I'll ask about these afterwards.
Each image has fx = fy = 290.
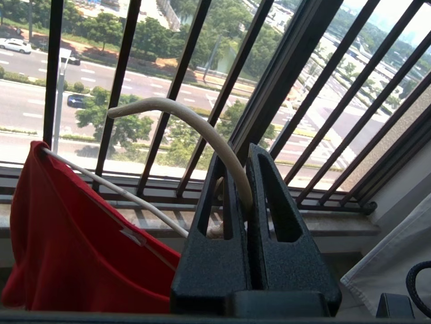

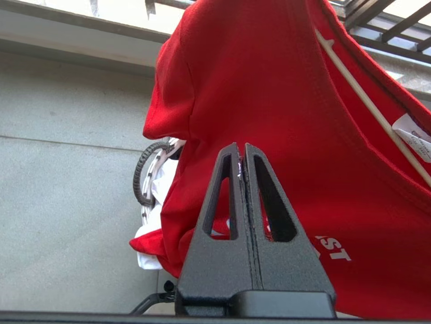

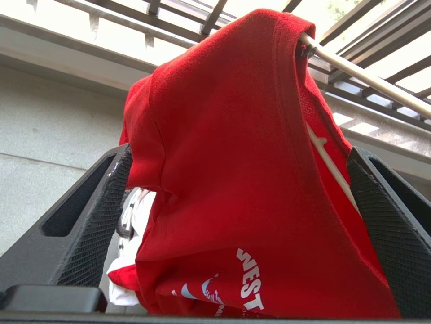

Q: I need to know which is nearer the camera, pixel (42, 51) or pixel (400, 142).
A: Pixel (42, 51).
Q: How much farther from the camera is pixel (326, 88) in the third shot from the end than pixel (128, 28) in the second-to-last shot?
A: 0.416 meters.
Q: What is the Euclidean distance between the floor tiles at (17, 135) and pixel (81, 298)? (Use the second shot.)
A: About 0.469 meters.
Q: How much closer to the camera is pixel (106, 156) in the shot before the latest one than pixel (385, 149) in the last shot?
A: 0.229 meters.
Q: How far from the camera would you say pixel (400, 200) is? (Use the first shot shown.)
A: About 1.296 meters.
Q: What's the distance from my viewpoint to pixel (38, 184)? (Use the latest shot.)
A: About 0.760 meters.
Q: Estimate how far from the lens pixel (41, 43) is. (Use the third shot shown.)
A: About 0.625 meters.
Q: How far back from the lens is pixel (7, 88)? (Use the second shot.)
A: About 0.770 meters.
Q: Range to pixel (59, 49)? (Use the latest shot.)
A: About 0.638 meters.
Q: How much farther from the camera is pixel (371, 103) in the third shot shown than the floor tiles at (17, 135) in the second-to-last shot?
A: 0.162 meters.
